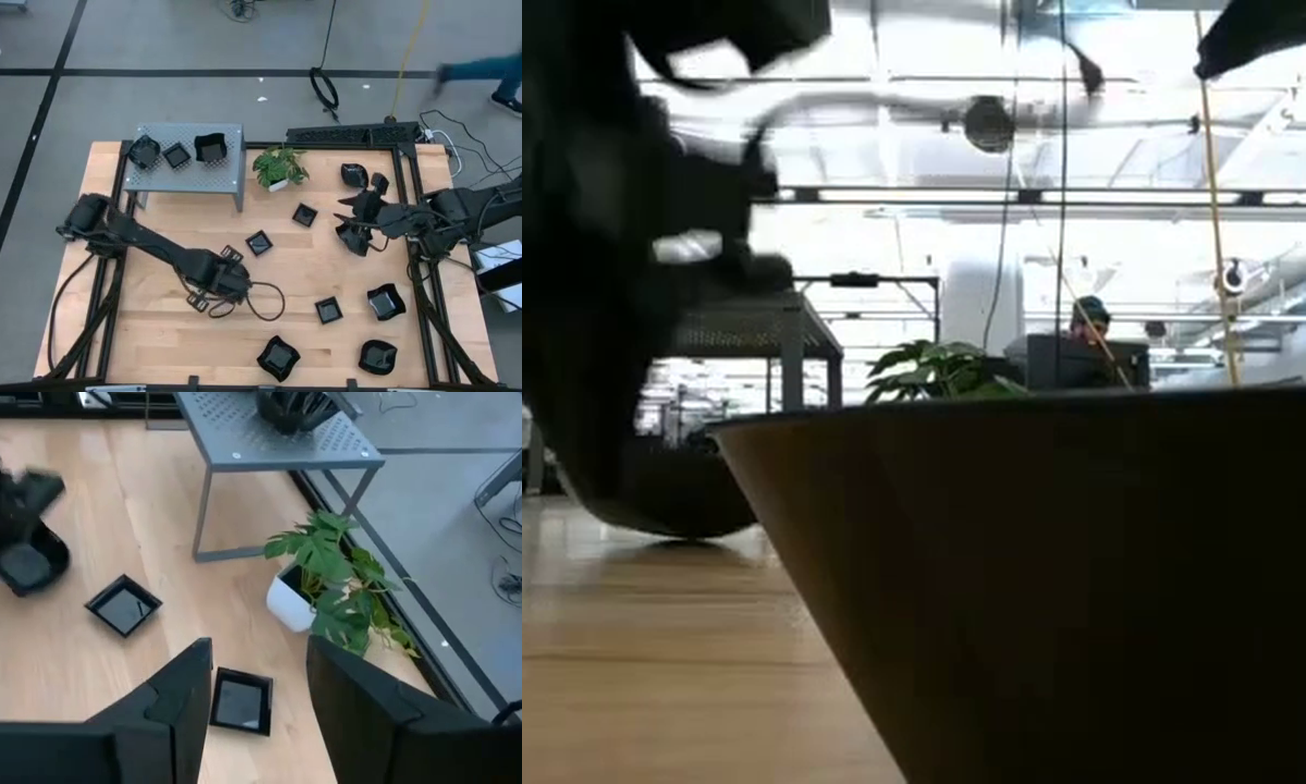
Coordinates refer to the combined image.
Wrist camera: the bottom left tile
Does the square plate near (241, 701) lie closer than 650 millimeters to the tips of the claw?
Yes.
